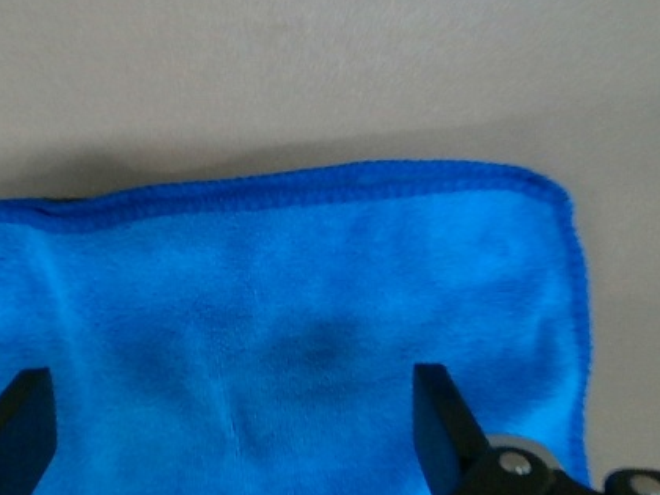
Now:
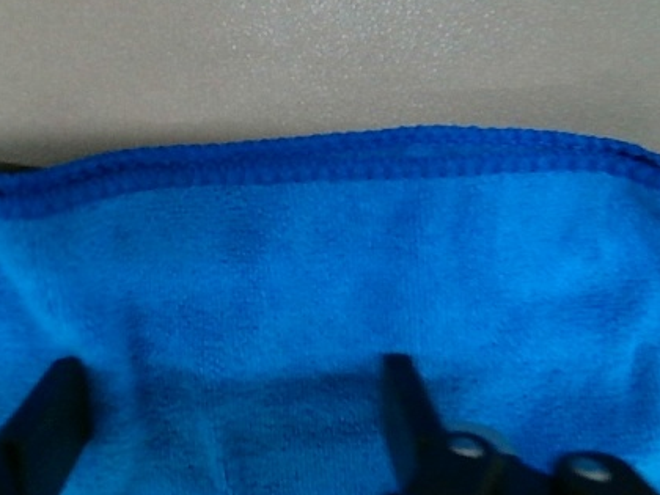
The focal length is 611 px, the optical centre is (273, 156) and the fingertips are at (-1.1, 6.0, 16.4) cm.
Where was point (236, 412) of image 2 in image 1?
[239, 380]
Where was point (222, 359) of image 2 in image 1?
[227, 340]
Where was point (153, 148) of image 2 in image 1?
[169, 184]
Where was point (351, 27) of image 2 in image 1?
[312, 87]
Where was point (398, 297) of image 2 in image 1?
[356, 290]
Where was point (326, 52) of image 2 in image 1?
[294, 106]
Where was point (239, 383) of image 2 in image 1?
[240, 359]
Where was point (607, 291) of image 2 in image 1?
[515, 279]
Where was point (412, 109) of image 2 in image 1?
[362, 147]
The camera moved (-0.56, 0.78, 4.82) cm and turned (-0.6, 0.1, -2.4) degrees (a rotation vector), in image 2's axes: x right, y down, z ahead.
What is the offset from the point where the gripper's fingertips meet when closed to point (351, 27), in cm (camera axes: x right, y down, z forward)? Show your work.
Same point in image 1: (312, 87)
Lens distortion: small
Without the rotation = (312, 87) rotated by (0.6, -0.1, 2.4) degrees = (314, 82)
Disparity in y = 82 - 27 = 55 px
Pixels from centre = 82 - 156 = -74 px
Depth = (focal length * move down - pixels from centre * move ahead) / disparity = (611 * 0.78 - (-74) * 4.82) / 55 = (476.58 - (-356.68)) / 55 = 833.26 / 55 = 15.2 cm
Right of the camera = (x - centre x) * depth / focal length = (351 - 273) * 15.2 / 611 = 1.9 cm
Down from the camera = (y - centre y) * depth / focal length = (27 - 156) * 15.2 / 611 = -3.2 cm
From the fingertips = (right, down, depth) - fingertips = (1.9, -3.2, 15.2) - (-1.1, 6.0, 16.4) = (3.0, -9.2, -1.2) cm
Between the fingers? no
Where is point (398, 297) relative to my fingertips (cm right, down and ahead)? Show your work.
Same point in image 1: (356, 290)
Lens distortion: small
Without the rotation = (356, 290) rotated by (0.6, -0.1, 2.4) degrees = (349, 287)
Disparity in x = 349 - 398 = -49 px
Pixels from centre = 349 - 273 = 76 px
Depth = (focal length * move right - pixels from centre * move ahead) / disparity = (611 * (-0.56) - 76 * 4.82) / (-49) = (-342.16 - 366.32) / (-49) = -708.48 / (-49) = 14.5 cm
Right of the camera = (x - centre x) * depth / focal length = (398 - 273) * 14.5 / 611 = 3.0 cm
Down from the camera = (y - centre y) * depth / focal length = (297 - 156) * 14.5 / 611 = 3.3 cm
From the fingertips = (right, down, depth) - fingertips = (3.0, 3.3, 14.5) - (-1.1, 6.0, 16.4) = (4.1, -2.7, -1.9) cm
Between the fingers? no
